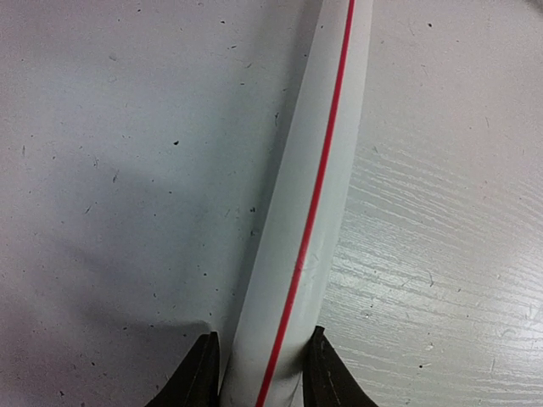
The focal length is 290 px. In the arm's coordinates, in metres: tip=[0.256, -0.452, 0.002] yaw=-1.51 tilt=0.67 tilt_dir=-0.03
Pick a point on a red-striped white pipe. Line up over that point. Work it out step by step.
Red-striped white pipe: pixel (285, 292)
Where the gripper would land: (265, 344)
Offset right in the picture ~ 0.006 m
Offset up in the picture ~ 0.019 m
Picture right, in the arm's axes = (cos(yaw), sin(yaw)) = (cos(-1.51), sin(-1.51)) = (0.061, -0.998)
Picture up, in the arm's axes = (-sin(yaw), cos(yaw)) = (0.998, 0.061)
Move = offset right * picture right + offset up * picture up = 0.006 * (0.061, -0.998) + 0.019 * (0.998, 0.061) = (0.019, -0.005) m
Target = tip + move = (0.256, -0.452) + (0.019, -0.005) = (0.275, -0.457) m
Length of the move = sqrt(0.019**2 + (-0.005)**2) = 0.01965 m
Lined up already (within 0.02 m)? 0.01965 < 0.02, so yes
